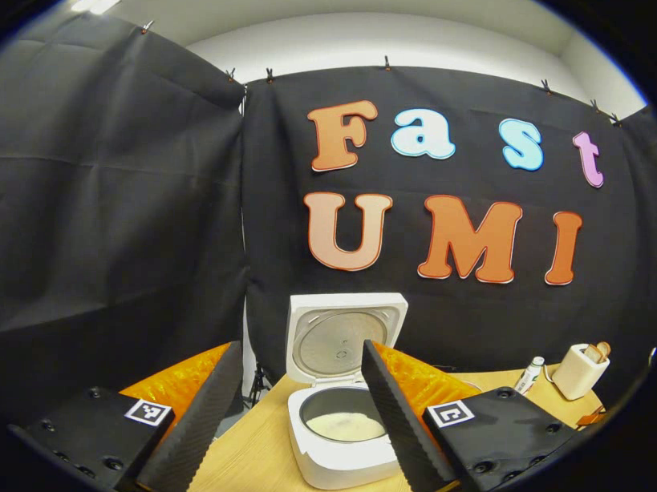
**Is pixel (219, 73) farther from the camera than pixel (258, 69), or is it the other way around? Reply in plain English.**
Pixel (258, 69) is more distant.

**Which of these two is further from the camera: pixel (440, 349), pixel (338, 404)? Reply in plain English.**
Pixel (440, 349) sits farther back.

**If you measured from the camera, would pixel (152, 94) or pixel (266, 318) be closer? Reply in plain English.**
Should be pixel (152, 94).

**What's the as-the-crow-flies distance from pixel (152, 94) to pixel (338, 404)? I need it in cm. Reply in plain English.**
Approximately 111.3 cm.

